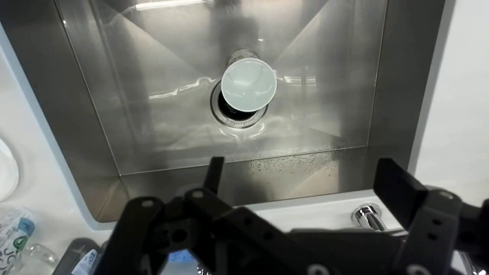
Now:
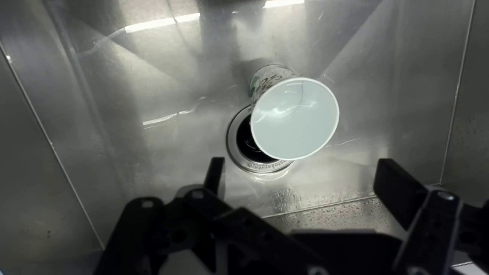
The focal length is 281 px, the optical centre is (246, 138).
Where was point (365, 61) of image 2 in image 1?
[310, 50]
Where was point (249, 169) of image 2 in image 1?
[226, 124]
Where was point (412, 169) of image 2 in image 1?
[346, 133]
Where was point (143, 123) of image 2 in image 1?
[152, 84]
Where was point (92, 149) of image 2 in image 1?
[116, 100]
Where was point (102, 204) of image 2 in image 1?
[120, 141]
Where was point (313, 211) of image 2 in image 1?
[272, 159]
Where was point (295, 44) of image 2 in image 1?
[260, 35]
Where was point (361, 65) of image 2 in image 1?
[307, 53]
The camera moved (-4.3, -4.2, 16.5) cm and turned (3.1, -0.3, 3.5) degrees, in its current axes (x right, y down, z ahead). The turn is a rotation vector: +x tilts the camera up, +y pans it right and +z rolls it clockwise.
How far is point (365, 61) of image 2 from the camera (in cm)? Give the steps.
In image 1: (310, 50)
Lens distortion: small
With the camera's turn undone = (310, 50) rotated by (-3.1, 0.3, -3.5) degrees = (306, 63)
Shift in x = 306 - 365 = -59 px
Pixels from centre = 306 - 246 = 60 px
Depth = (focal length × move right - pixels from centre × move ahead) / shift = (281 × (-4.3) - 60 × 16.5) / (-59) = (-1208.3 - 990) / (-59) = -2198.3 / (-59) = 37.3 cm
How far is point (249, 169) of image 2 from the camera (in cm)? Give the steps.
In image 1: (226, 124)
Lens distortion: small
With the camera's turn undone = (226, 124) rotated by (-3.1, 0.3, -3.5) degrees = (227, 140)
Shift in y = 140 - 169 = -29 px
Pixels from centre = 140 - 138 = 2 px
Depth = (focal length × move down - pixels from centre × move ahead) / shift = (281 × (-4.2) - 2 × 16.5) / (-29) = (-1180.2 - 33) / (-29) = -1213.2 / (-29) = 41.8 cm
